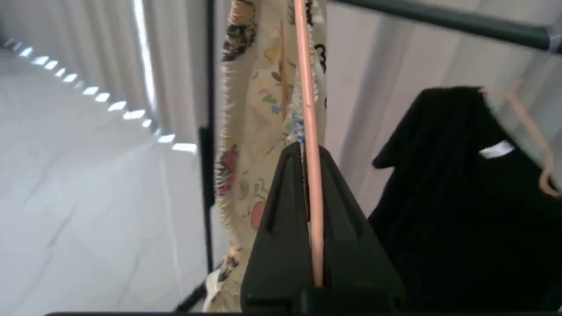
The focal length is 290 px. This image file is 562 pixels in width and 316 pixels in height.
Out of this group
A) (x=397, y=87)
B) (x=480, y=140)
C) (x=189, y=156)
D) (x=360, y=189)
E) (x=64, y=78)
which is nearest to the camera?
(x=480, y=140)

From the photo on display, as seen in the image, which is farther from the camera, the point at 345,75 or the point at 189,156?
the point at 189,156

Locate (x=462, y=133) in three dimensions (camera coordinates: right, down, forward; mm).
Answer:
(296, -40, 457)

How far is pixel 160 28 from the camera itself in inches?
58.71

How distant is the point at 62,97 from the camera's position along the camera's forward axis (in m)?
2.24

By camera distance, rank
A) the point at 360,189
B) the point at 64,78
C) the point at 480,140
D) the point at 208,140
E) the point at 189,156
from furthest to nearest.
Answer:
the point at 64,78 → the point at 189,156 → the point at 360,189 → the point at 208,140 → the point at 480,140

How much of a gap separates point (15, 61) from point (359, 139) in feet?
10.86

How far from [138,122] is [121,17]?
721 millimetres

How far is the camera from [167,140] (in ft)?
6.40

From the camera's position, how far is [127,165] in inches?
67.81

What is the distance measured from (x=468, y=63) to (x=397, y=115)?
0.29 metres

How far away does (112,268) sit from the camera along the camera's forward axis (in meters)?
1.21

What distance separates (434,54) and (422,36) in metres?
0.07

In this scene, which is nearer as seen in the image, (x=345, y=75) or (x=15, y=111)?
(x=345, y=75)

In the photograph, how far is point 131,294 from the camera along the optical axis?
1132mm

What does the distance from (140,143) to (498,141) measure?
1948mm

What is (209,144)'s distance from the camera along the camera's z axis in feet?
2.66

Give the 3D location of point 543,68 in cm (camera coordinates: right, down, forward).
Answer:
(73.7, -25.1, 78.7)

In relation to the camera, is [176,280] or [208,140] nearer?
[208,140]

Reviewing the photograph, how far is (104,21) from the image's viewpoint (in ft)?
5.79

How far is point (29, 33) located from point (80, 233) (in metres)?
2.35

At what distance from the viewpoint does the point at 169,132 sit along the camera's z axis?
1929 mm

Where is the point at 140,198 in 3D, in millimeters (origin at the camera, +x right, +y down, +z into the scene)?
(-753, 218, 1529)
